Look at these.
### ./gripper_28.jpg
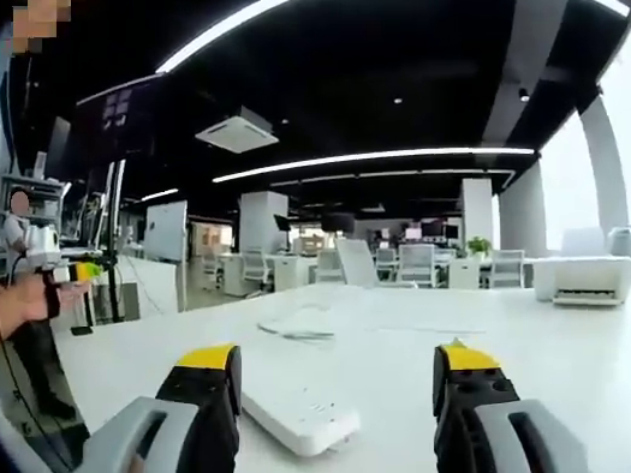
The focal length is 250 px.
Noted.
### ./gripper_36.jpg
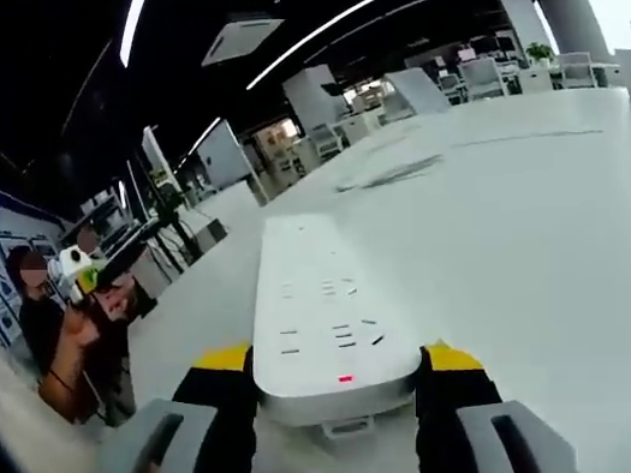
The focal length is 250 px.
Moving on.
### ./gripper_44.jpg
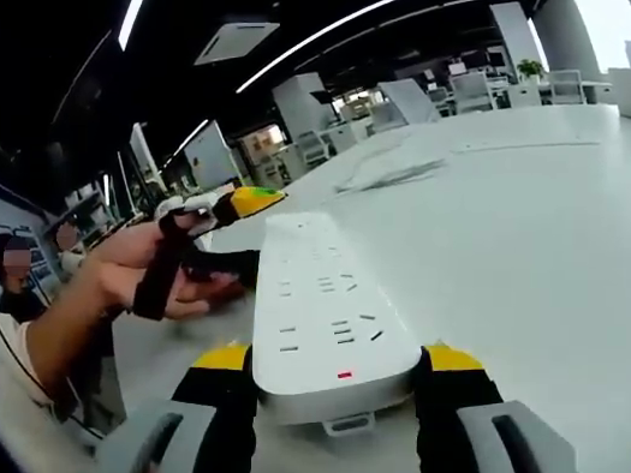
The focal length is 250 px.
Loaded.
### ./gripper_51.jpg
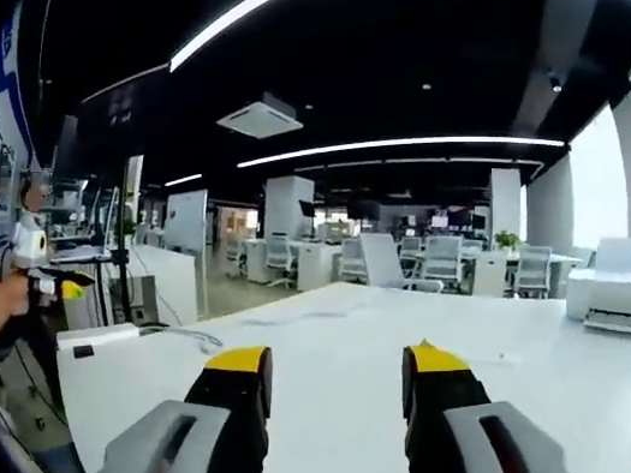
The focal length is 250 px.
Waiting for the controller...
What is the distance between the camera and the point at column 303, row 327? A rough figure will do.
The camera sees the point at column 303, row 327 at a depth of 0.6m.

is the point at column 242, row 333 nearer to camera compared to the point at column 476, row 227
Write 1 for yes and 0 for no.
1

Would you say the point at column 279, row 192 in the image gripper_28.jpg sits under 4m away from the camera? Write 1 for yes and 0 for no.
0

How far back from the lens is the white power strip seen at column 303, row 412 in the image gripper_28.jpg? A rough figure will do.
The camera sees the white power strip seen at column 303, row 412 in the image gripper_28.jpg at a depth of 0.2m.

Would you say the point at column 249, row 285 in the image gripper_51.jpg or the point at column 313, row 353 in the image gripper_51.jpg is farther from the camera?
Of the point at column 249, row 285 in the image gripper_51.jpg and the point at column 313, row 353 in the image gripper_51.jpg, the camera is farther from the point at column 249, row 285 in the image gripper_51.jpg.

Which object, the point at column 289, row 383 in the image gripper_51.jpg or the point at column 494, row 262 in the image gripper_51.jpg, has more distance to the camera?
When the point at column 289, row 383 in the image gripper_51.jpg and the point at column 494, row 262 in the image gripper_51.jpg are compared by camera distance, the farther is the point at column 494, row 262 in the image gripper_51.jpg.

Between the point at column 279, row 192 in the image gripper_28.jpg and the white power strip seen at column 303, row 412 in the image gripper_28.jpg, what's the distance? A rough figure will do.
The Euclidean distance from the point at column 279, row 192 in the image gripper_28.jpg to the white power strip seen at column 303, row 412 in the image gripper_28.jpg measures 5.6m.

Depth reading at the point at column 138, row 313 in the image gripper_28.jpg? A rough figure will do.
The point at column 138, row 313 in the image gripper_28.jpg sits 1.5m from the camera.

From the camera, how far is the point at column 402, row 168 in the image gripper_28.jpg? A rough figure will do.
Looking through the camera, the point at column 402, row 168 in the image gripper_28.jpg is about 4.8m away.

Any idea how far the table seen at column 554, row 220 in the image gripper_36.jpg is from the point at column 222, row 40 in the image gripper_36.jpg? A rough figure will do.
Between the table seen at column 554, row 220 in the image gripper_36.jpg and the point at column 222, row 40 in the image gripper_36.jpg, the distance is 3.4m.

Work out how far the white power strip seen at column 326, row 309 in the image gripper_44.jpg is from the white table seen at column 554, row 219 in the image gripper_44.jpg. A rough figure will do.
Measured point to point, the white power strip seen at column 326, row 309 in the image gripper_44.jpg and the white table seen at column 554, row 219 in the image gripper_44.jpg are 0.2m apart.

